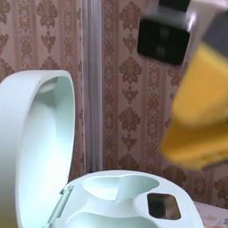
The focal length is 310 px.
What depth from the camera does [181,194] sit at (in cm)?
9.1

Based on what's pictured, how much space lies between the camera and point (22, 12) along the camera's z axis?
675 millimetres

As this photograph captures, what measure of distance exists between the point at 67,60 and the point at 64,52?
24mm

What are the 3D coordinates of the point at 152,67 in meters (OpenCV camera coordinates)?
(0.097, -0.118, 0.789)

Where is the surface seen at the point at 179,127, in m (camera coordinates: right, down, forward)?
(0.044, 0.009, 0.205)

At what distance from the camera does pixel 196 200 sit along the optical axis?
78.5 cm

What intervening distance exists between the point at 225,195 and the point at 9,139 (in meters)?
0.770

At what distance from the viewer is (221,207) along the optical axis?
75.0 cm

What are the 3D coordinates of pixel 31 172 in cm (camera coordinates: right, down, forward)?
(-2.3, 1.6, 8.4)

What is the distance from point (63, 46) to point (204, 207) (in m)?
0.522

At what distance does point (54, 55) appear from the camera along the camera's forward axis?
0.772 meters

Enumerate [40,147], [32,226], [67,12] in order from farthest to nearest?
[67,12] > [40,147] > [32,226]

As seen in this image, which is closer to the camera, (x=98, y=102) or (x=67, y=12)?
(x=67, y=12)

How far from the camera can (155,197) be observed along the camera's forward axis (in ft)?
0.285

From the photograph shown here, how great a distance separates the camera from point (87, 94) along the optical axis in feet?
2.898

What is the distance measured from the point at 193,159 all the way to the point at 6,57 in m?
0.556

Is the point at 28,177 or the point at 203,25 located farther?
the point at 203,25

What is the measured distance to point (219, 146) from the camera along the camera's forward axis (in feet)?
0.642

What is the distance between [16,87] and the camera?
0.204 feet

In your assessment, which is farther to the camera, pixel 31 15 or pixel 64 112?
pixel 31 15

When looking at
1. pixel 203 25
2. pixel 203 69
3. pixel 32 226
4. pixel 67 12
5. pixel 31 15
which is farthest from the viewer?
pixel 67 12

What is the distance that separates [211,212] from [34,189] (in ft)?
2.162

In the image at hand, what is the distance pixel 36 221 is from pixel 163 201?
0.115 ft
